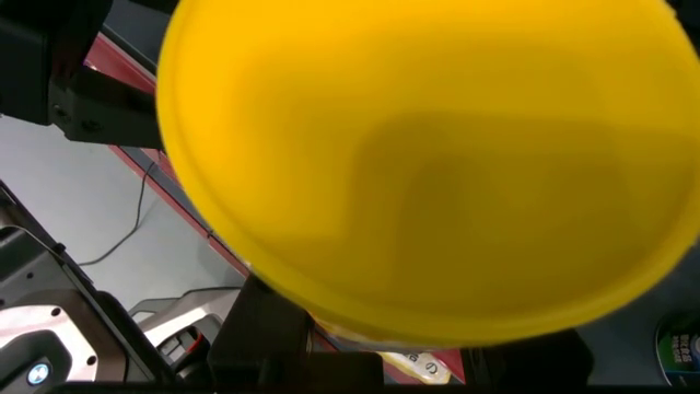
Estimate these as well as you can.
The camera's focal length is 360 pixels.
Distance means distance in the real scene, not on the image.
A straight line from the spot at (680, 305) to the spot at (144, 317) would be 1043 millimeters long.
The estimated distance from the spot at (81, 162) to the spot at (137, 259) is 475 millimeters.
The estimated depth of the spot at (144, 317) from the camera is 923 millimeters.
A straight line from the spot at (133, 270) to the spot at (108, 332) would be 998 millimeters long.
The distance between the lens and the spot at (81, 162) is 1342 millimeters.
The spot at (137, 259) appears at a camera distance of 1206 millimeters.
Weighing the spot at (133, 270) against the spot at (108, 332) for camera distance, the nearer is the spot at (108, 332).
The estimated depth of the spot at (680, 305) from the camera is 250 millimeters.
